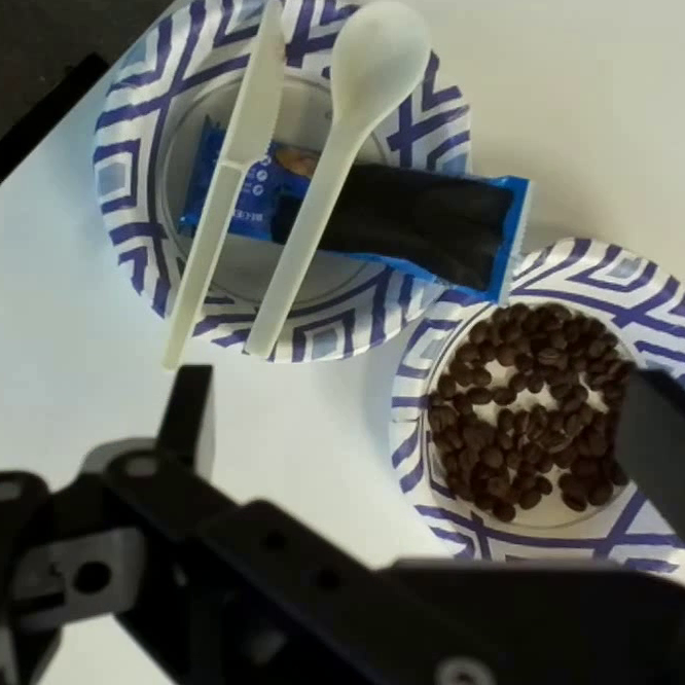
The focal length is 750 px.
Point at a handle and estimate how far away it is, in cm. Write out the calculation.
Location: (343, 138)
Edges: (252, 354), (350, 127)
Size in the image = √((350 - 252)² + (354 - 127)²) = 247 px
Physical size ≈ 9.3 cm
Distance = focal length × physical size / size in the image = 750 × 9.3 / 247 = 28.2 cm
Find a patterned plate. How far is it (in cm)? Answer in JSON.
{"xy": [173, 86], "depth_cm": 29.6}
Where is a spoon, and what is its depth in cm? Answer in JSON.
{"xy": [384, 43], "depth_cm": 28.9}
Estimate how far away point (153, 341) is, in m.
0.316
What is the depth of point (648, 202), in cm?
34.7
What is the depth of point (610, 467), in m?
0.340
